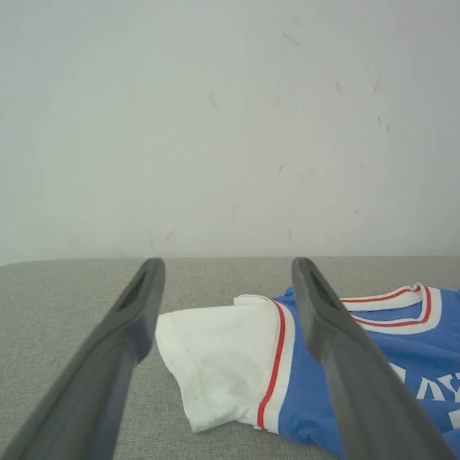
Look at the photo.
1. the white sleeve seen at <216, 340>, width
8.5cm
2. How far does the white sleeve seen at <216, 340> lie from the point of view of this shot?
28.4cm
